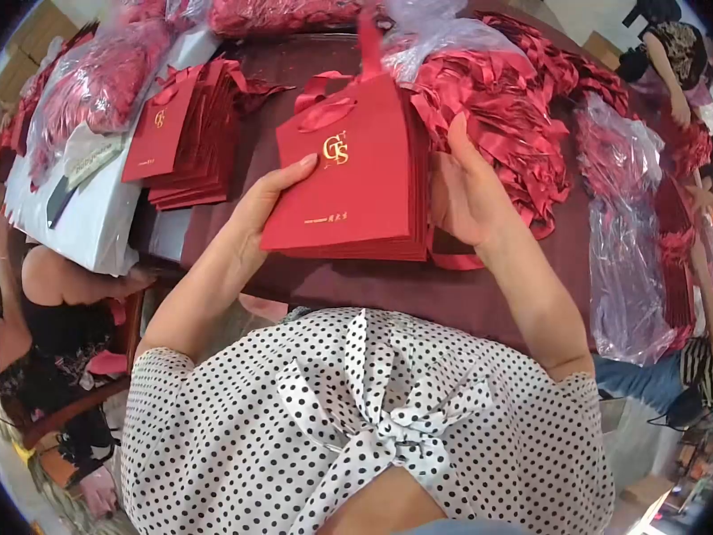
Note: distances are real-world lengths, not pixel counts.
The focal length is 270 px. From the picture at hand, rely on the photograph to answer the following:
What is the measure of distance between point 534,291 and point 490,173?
0.12 m

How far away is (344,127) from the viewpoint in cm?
21.1

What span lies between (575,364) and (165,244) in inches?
22.65

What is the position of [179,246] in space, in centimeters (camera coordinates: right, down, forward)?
(-25.9, -3.0, 33.9)

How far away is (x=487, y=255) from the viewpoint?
0.24 metres

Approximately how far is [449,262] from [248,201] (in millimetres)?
259

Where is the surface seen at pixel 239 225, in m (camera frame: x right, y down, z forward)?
(-0.113, -0.040, 0.244)

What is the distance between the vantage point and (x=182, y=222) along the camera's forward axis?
34.1 centimetres

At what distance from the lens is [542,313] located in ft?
0.71

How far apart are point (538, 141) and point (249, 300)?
983mm

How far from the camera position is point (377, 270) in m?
0.34

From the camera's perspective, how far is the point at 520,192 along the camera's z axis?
1.090 ft

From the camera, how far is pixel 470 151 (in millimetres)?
190

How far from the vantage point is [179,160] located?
0.28 metres

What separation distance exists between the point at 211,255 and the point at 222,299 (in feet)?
0.17

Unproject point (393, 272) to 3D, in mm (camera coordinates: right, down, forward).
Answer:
(46, 6, 337)

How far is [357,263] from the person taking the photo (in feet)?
1.12
